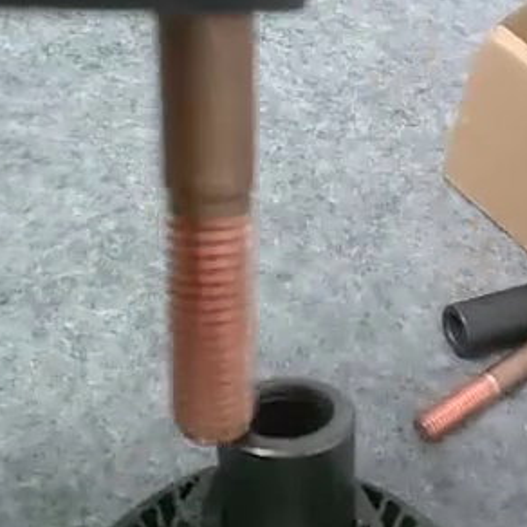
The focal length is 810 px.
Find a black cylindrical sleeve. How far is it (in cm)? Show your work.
Pixel: (286, 506)
Edges: (220, 511), (354, 515)
Span in the image = √((354 - 220)² + (515 - 511)²) = 134 px
Real span ≈ 1.9 cm
Distance from the camera = focal length × real span / span in the image = 810 × 1.9 / 134 = 11.5 cm
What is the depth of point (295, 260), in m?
0.294
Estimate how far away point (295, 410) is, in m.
0.122
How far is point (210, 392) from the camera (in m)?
0.102
